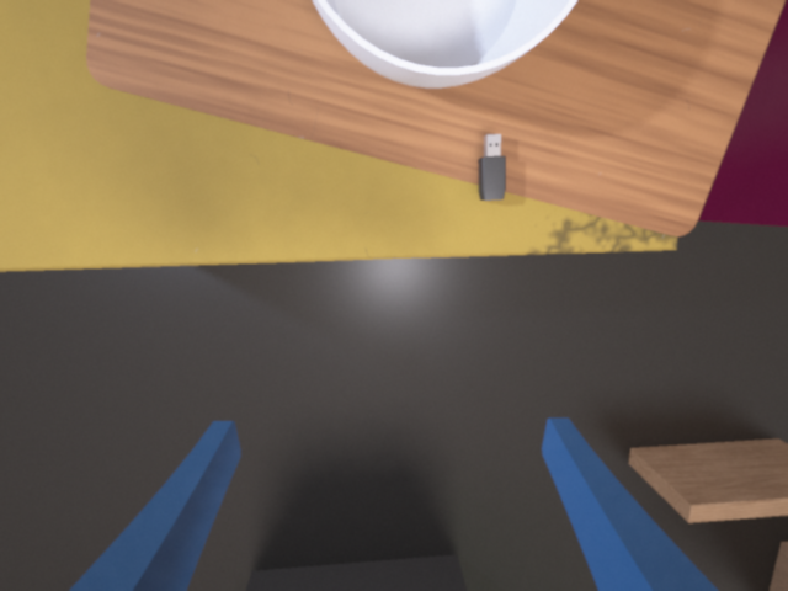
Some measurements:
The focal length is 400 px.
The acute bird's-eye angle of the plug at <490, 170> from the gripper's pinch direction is 87°.
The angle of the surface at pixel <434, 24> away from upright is 90°.
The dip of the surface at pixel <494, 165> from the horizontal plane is 0°.
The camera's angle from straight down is 14°.
